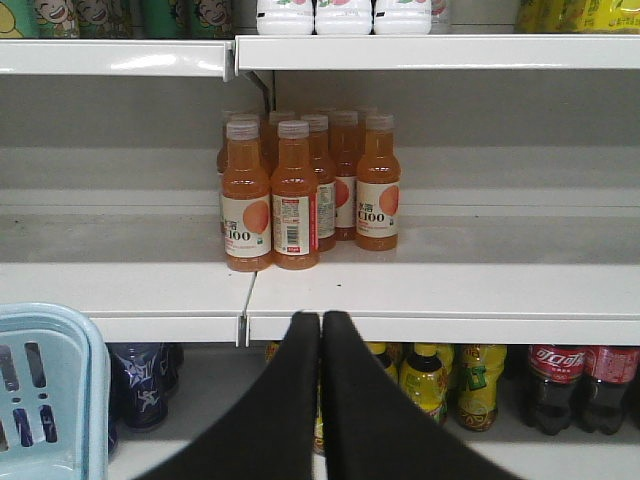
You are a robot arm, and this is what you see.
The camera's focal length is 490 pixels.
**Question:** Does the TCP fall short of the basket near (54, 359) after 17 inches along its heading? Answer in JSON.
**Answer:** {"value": false}

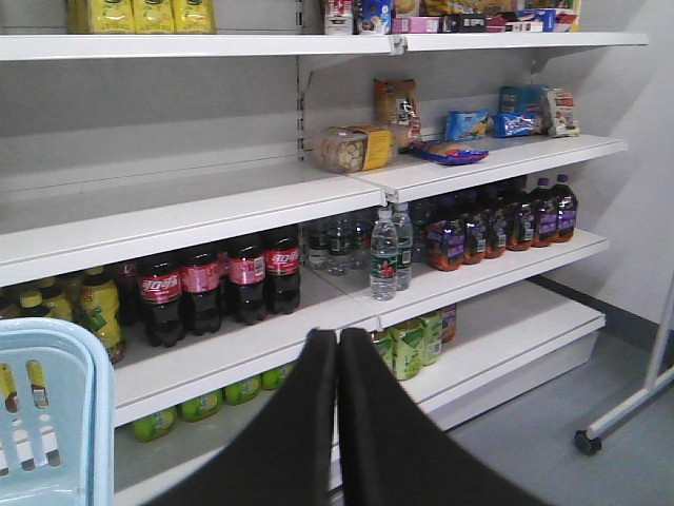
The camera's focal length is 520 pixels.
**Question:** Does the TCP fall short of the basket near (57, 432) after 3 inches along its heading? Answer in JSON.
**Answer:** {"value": true}

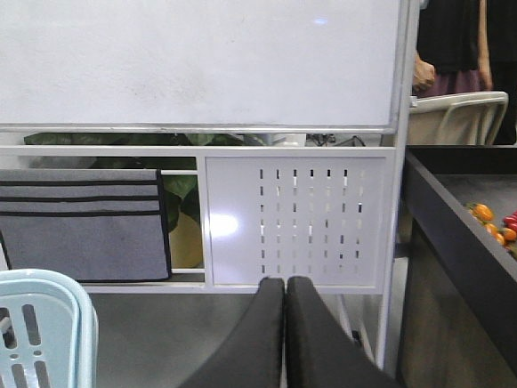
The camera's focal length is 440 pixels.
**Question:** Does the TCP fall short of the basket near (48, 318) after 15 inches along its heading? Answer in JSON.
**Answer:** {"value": false}

